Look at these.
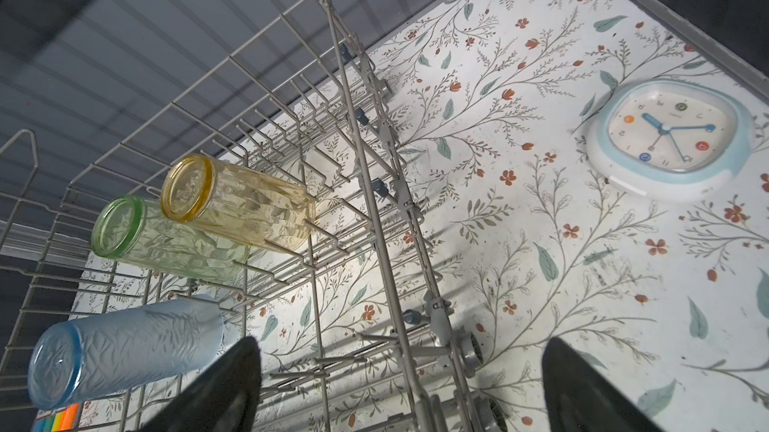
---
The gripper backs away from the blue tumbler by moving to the right.
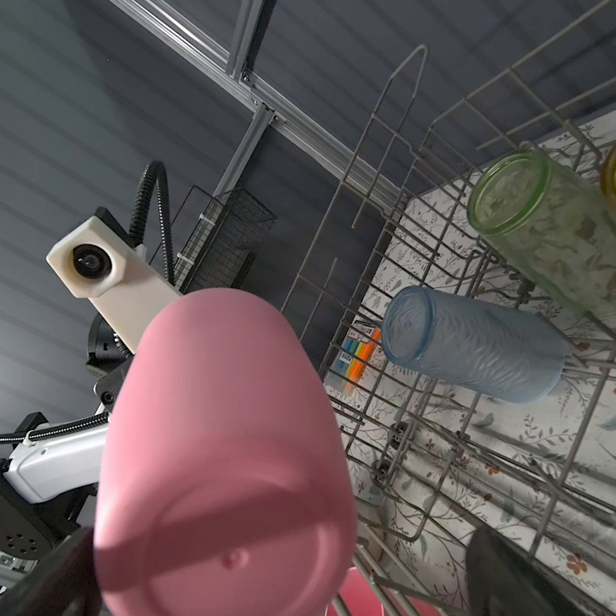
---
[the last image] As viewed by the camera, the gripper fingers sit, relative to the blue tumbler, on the left.
